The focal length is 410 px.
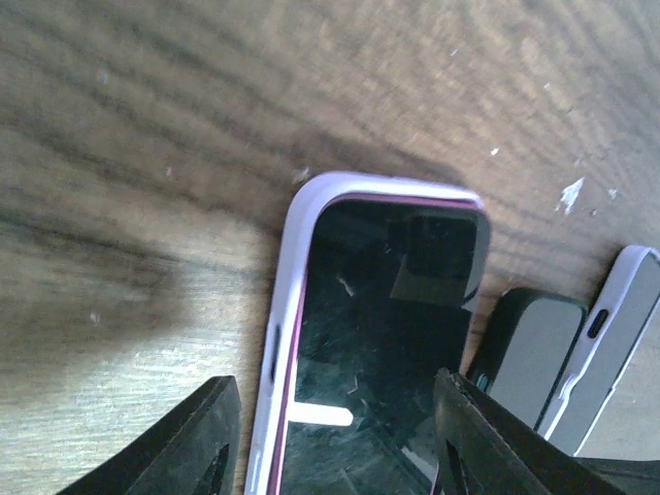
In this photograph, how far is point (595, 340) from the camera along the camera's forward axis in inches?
9.30

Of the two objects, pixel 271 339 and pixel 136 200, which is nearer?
pixel 136 200

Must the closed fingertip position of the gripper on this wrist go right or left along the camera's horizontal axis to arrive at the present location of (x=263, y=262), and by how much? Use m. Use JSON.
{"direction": "left", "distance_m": 0.021}

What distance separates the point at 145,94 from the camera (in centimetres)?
8.6

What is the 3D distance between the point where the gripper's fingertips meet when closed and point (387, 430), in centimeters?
5.9

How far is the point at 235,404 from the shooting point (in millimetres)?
92

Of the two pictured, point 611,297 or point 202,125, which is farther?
point 611,297

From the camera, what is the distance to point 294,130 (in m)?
0.107

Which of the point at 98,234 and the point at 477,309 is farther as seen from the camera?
the point at 477,309

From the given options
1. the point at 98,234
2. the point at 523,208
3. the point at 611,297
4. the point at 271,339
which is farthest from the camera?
the point at 611,297

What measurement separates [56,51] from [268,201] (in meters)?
0.055

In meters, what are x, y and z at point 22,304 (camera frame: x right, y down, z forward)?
(-0.067, 0.012, 0.086)

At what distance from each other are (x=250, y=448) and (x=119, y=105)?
0.110 metres

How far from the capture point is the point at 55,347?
9.2 cm

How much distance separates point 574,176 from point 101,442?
213mm

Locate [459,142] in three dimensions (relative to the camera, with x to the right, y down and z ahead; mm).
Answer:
(44, -38, 142)

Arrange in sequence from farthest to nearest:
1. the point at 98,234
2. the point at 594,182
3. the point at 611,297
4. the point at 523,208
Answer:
the point at 611,297, the point at 594,182, the point at 523,208, the point at 98,234

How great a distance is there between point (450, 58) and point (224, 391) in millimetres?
117

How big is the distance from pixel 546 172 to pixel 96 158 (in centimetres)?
17.0

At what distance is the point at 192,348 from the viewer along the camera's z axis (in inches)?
4.37

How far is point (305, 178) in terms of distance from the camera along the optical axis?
11.4 centimetres

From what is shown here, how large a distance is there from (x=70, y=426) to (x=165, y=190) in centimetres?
6.4

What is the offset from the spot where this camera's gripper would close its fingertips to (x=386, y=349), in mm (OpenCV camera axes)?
(16, -3, 35)

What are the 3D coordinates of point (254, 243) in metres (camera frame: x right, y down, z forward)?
(-0.022, -0.002, 0.111)

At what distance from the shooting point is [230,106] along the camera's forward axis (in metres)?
0.097

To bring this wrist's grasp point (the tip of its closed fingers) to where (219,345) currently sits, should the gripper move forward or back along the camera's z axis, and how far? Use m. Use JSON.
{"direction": "forward", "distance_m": 0.020}

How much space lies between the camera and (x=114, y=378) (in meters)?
0.102
